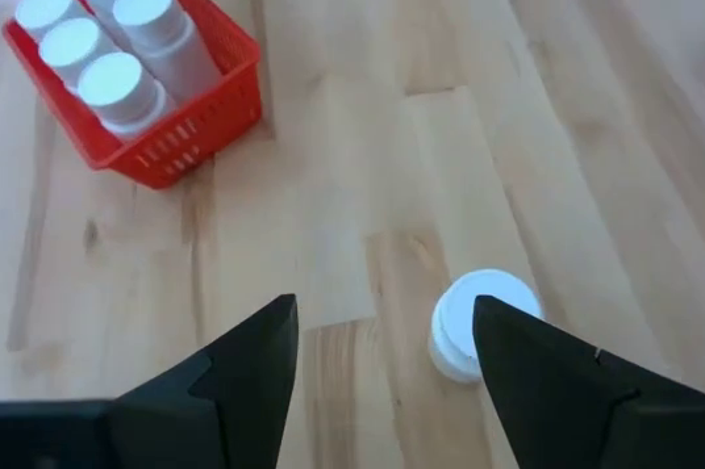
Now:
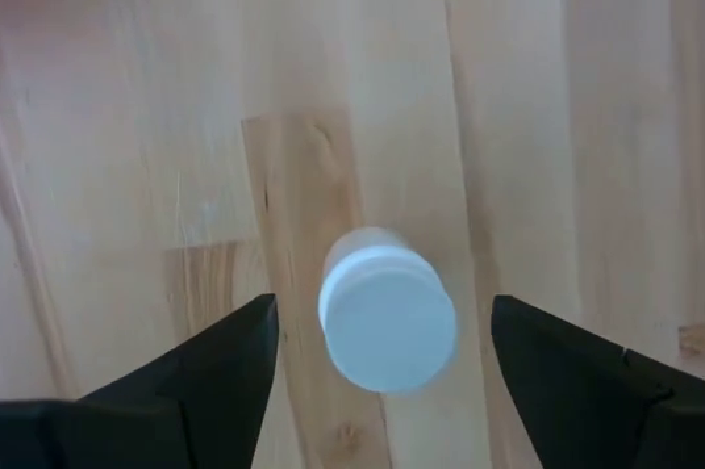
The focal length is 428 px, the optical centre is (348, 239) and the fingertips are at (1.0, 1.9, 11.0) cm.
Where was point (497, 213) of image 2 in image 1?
[565, 291]
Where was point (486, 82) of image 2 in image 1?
[533, 203]
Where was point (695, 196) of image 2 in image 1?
out of view
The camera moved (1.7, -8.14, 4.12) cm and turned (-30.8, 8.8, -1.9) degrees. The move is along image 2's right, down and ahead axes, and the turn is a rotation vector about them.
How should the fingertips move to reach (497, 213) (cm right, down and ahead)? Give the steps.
In image 1: (565, 291)
Lens distortion: small
With the camera's turn undone = (565, 291) rotated by (30.8, -8.8, 1.9) degrees = (502, 60)
Disparity in y = 60 - 213 = -153 px
Pixels from centre = 60 - 239 = -179 px
Depth = (focal length * move down - pixels from centre * move ahead) / disparity = (428 * (-8.14) - (-179) * 4.12) / (-153) = (-3483.92 - (-737.48)) / (-153) = -2746.44 / (-153) = 18.0 cm
Right of the camera = (x - centre x) * depth / focal length = (497 - 348) * 18.0 / 428 = 6.3 cm
Down from the camera = (y - centre y) * depth / focal length = (213 - 239) * 18.0 / 428 = -1.1 cm
Offset = (right, down, depth) - fingertips = (6.3, -1.1, 18.0) - (1.0, 1.9, 11.0) = (5.3, -3.0, 7.0) cm
If I closed now, would that point be between the fingertips? no
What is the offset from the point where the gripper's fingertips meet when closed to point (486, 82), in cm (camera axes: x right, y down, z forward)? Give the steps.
In image 1: (533, 203)
Lens distortion: small
With the camera's turn undone = (533, 203) rotated by (30.8, -8.8, 1.9) degrees = (493, -50)
Disparity in y = -50 - 82 = -132 px
Pixels from centre = -50 - 239 = -289 px
Depth = (focal length * move down - pixels from centre * move ahead) / disparity = (428 * (-8.14) - (-289) * 4.12) / (-132) = (-3483.92 - (-1190.68)) / (-132) = -2293.24 / (-132) = 17.4 cm
Right of the camera = (x - centre x) * depth / focal length = (486 - 348) * 17.4 / 428 = 5.6 cm
Down from the camera = (y - centre y) * depth / focal length = (82 - 239) * 17.4 / 428 = -6.4 cm
Offset = (right, down, depth) - fingertips = (5.6, -6.4, 17.4) - (1.0, 1.9, 11.0) = (4.6, -8.3, 6.4) cm
If I closed now, would that point be between the fingertips? no
